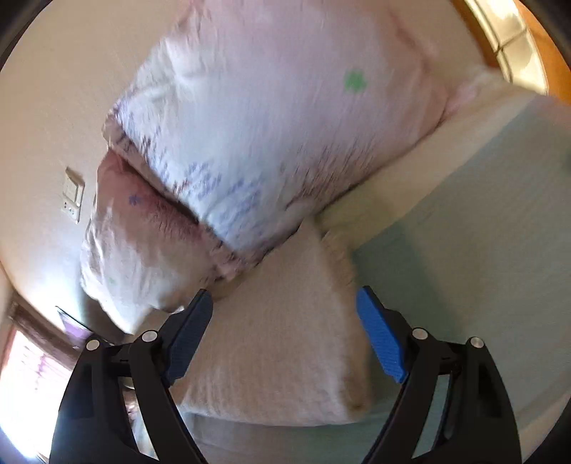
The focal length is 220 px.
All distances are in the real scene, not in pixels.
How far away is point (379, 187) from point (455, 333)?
7.00 inches

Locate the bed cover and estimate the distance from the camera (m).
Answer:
(464, 250), 0.128 m

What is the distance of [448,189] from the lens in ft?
0.538

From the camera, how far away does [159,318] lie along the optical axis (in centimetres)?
42.1

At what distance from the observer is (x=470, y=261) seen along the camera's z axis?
11.9 cm

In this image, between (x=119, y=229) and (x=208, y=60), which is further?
(x=119, y=229)

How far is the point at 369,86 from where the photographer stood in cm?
17.5

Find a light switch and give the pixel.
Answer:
(72,199)

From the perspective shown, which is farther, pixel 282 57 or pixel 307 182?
pixel 307 182

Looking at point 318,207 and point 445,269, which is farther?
point 318,207

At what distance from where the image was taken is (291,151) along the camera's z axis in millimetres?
229

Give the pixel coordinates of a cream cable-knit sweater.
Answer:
(281,342)

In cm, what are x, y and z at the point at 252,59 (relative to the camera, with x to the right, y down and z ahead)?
(-3.4, -17.4, 17.0)

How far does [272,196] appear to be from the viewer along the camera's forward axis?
0.274 meters

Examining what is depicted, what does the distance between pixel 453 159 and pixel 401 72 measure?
0.357 ft

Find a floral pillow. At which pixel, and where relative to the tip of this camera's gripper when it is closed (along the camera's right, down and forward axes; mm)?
[271, 118], offset (-16, -154, 77)

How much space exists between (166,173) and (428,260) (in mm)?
339

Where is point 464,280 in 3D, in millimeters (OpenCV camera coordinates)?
(128, 35, 116)

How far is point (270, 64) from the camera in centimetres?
17.2

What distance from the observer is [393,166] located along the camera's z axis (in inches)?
9.04
